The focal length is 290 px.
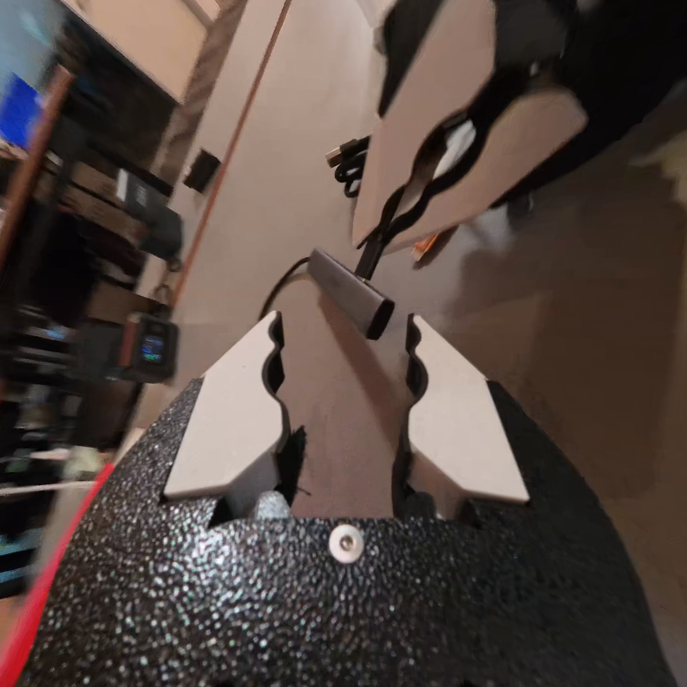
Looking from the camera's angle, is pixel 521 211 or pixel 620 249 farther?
pixel 521 211

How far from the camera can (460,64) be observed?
0.097 meters

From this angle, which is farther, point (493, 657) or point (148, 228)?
point (148, 228)

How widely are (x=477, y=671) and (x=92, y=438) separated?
0.591 metres

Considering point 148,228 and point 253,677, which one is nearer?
point 253,677

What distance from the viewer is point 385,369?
19.1 centimetres

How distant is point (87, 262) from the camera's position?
4.241ft

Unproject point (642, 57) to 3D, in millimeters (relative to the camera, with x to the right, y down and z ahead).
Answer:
(91, -87, 88)

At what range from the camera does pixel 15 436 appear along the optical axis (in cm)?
127.7

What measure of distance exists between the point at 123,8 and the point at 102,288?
4.148 m

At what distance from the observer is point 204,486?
0.062 metres

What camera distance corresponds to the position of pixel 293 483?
21.2 centimetres

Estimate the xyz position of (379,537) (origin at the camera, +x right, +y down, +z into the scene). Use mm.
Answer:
(6, 34, 50)

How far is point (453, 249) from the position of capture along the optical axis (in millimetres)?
184

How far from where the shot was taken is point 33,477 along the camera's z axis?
5.599ft

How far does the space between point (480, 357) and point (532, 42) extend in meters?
0.124

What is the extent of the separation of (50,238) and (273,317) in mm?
1659

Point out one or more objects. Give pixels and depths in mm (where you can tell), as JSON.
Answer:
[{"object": "grey hub", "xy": [347, 289], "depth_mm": 161}, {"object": "metal plug", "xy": [344, 158], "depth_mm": 214}, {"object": "white table", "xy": [297, 149], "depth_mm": 318}, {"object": "black usb-c cable", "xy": [370, 260]}, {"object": "small black block", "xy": [202, 169], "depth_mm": 424}]
